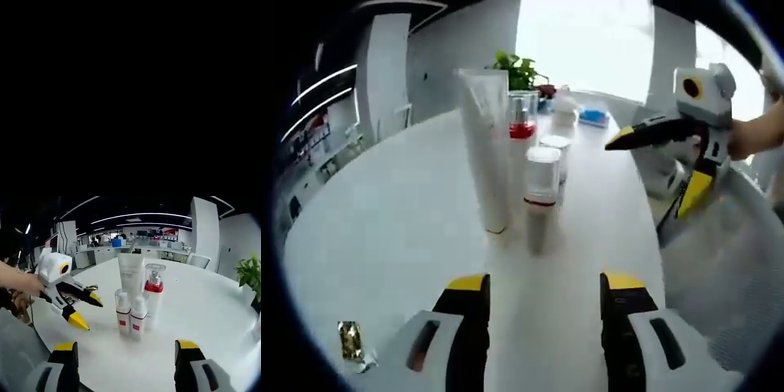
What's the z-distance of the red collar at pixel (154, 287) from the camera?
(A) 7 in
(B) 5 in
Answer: (A) 7 in
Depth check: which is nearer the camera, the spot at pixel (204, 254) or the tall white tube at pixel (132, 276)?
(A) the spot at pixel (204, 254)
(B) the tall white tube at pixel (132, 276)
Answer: (B) the tall white tube at pixel (132, 276)
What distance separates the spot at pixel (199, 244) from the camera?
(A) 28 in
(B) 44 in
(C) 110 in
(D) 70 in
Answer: (D) 70 in
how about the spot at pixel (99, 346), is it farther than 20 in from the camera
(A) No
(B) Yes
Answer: (A) No
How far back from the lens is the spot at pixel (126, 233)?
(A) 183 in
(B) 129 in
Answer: (A) 183 in
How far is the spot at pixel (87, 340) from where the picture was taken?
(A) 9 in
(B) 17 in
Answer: (A) 9 in
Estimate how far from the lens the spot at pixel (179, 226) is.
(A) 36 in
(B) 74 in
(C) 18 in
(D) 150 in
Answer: (D) 150 in
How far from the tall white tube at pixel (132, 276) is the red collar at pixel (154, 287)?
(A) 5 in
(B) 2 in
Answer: (B) 2 in
